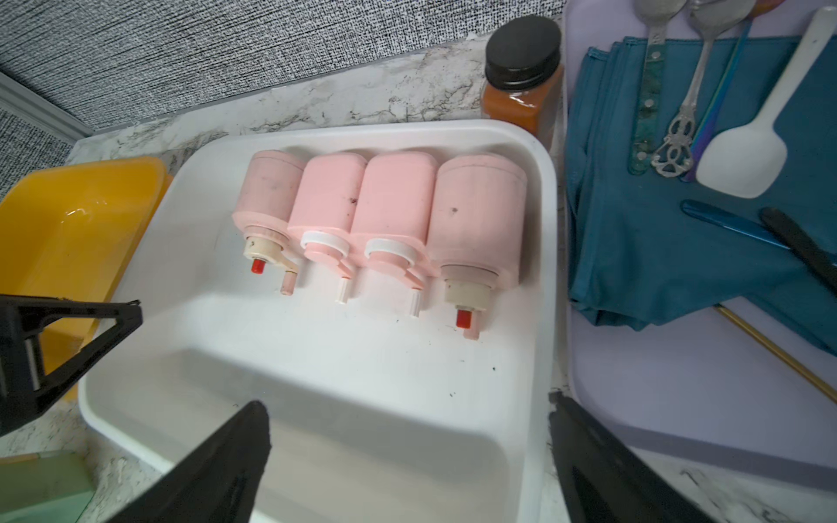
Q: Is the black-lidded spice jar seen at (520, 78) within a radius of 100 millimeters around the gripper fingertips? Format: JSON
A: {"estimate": false}
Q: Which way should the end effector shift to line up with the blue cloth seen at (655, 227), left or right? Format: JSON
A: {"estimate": "right"}
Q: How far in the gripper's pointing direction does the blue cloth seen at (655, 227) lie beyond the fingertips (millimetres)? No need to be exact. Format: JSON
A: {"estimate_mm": 117}
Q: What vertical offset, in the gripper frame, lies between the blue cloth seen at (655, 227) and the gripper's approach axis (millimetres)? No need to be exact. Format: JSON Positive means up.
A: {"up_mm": 17}
